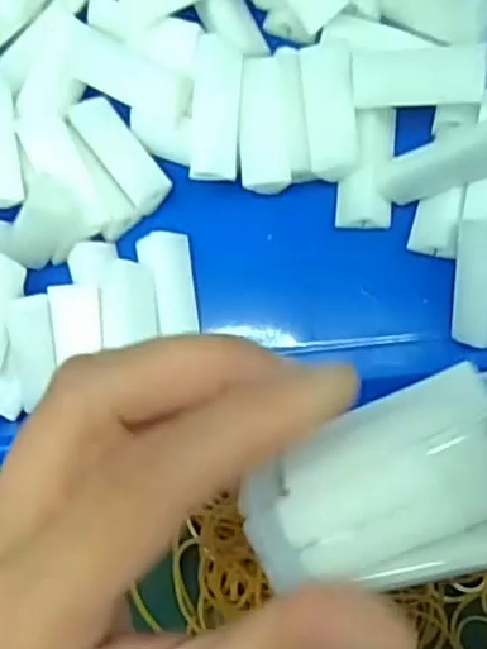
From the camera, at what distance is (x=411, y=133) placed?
0.304 metres

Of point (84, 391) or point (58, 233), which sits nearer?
point (84, 391)

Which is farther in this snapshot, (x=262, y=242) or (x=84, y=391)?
(x=262, y=242)

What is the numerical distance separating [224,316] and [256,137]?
6.8 cm

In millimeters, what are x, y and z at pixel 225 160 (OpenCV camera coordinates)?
(-7, -59, 293)

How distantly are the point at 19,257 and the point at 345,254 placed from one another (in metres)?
0.127

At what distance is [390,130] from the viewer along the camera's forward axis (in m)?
0.306

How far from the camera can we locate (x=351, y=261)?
0.996 feet

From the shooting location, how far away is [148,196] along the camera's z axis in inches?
11.82

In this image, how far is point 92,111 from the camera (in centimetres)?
31.0

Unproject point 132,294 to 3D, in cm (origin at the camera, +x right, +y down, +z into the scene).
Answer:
(-4.3, -1.0, 29.2)

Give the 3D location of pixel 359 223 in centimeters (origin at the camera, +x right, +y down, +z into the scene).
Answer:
(4.5, -3.7, 30.0)

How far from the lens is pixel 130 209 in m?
0.300

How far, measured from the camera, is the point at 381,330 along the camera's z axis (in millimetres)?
299

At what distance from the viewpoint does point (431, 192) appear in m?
0.296

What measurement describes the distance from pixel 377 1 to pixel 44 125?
5.31 inches

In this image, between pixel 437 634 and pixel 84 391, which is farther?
pixel 437 634

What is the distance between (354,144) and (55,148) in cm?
11.4

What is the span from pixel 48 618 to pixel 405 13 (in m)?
0.262

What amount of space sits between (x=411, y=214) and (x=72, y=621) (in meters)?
0.217

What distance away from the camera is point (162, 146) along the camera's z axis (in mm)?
305
